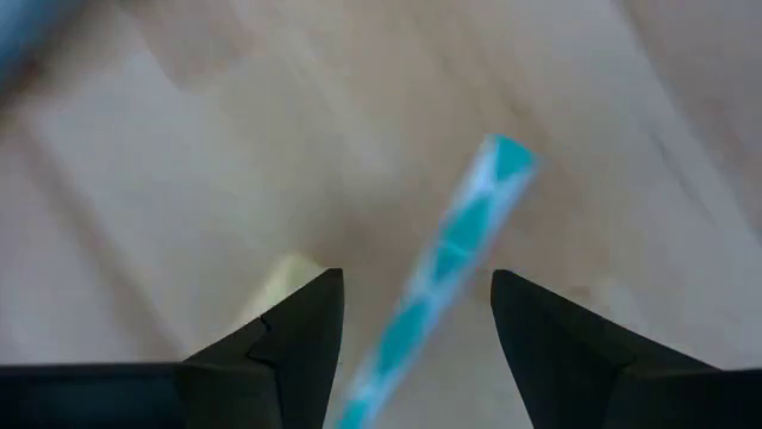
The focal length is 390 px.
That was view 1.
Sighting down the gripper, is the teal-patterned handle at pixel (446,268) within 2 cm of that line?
yes
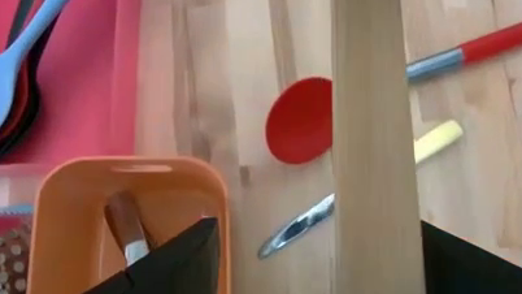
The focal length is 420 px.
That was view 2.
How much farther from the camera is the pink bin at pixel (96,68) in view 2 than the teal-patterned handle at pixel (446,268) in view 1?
29.5 cm
